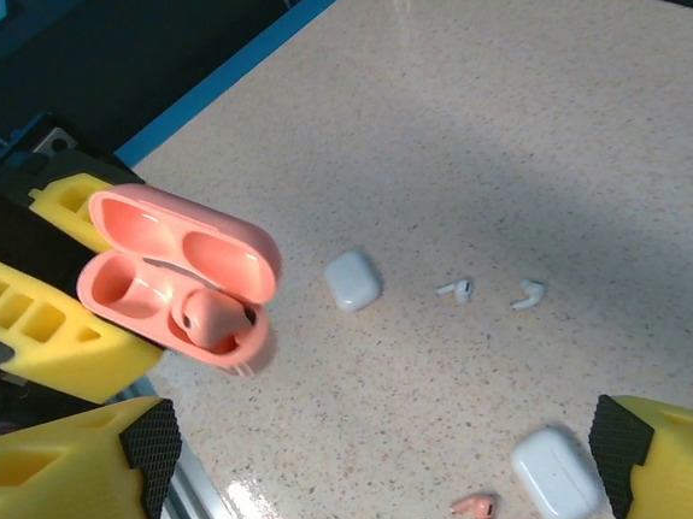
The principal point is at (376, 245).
what's the x/y/z offset of the loose pink earbud from the fingertips in cm? camera axes: x forward, y right, z down (23.9, 6.9, 15.2)
